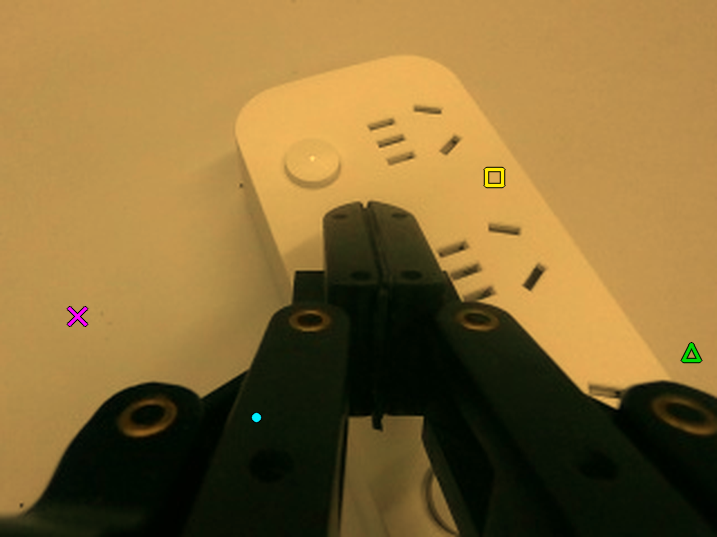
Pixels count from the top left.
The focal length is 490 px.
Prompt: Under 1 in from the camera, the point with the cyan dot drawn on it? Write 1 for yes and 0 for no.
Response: 0

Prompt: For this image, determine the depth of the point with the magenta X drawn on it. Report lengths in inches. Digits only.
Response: 5.4

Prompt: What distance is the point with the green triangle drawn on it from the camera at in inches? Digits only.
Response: 5.6

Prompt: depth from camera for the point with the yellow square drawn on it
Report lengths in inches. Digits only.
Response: 5.1

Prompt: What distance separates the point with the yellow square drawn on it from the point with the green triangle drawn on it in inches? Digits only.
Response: 3.0

